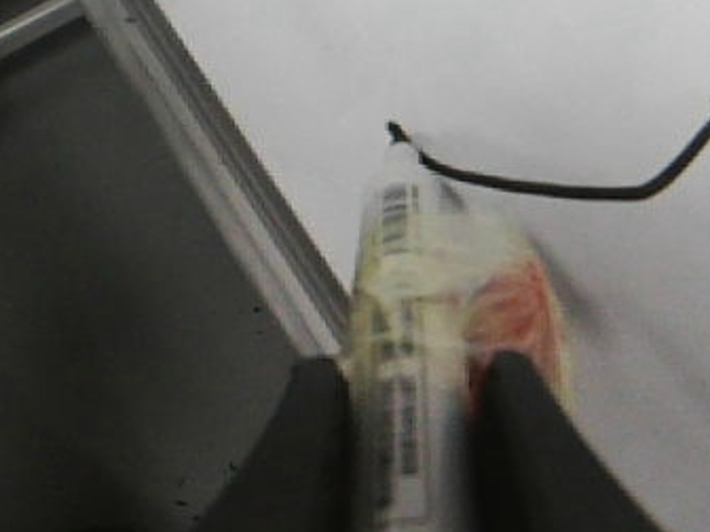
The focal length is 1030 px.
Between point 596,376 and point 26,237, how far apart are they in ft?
3.916

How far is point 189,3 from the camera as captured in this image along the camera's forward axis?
0.239m

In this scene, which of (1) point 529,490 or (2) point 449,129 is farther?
(2) point 449,129

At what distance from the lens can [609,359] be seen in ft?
0.569

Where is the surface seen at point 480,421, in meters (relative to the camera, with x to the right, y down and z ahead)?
(0.013, 0.015, 0.105)

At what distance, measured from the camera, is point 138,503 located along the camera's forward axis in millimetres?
1171

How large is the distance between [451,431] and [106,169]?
4.040ft

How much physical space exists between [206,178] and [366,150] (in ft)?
0.163

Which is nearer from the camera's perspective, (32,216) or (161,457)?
(161,457)

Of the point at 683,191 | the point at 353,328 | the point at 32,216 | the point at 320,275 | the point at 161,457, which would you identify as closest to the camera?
the point at 353,328

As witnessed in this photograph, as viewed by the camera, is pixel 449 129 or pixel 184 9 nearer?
pixel 449 129

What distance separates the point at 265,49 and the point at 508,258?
0.096 metres

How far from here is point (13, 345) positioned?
4.101 feet

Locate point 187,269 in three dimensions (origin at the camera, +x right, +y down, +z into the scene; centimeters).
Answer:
(-19.7, 0.2, 124.1)

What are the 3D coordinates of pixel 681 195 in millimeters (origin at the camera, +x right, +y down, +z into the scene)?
(51, -11, 157)

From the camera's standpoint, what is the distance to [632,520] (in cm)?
8.2

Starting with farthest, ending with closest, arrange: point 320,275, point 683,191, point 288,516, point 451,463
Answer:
1. point 320,275
2. point 683,191
3. point 451,463
4. point 288,516

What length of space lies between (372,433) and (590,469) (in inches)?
1.05

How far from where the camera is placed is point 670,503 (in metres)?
0.170

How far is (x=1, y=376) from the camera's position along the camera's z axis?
1.241 metres

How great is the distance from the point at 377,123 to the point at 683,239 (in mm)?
68

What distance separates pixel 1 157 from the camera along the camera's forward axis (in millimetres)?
1321

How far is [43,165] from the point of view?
131.0cm
